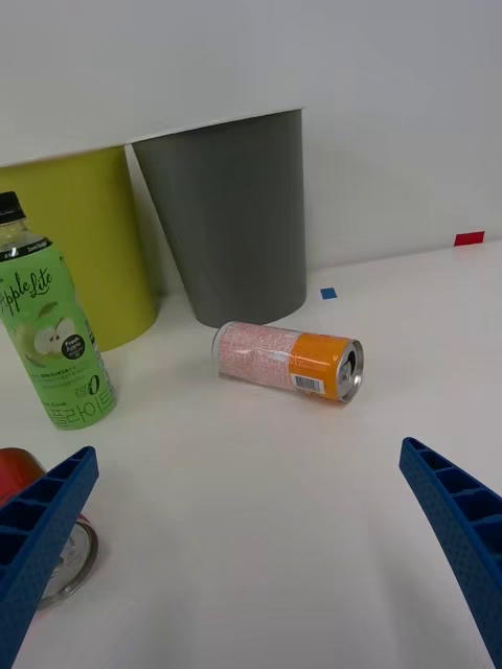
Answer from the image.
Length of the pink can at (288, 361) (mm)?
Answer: 140
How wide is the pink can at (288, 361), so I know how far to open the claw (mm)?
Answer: 52
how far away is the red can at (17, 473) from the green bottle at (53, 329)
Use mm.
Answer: 117
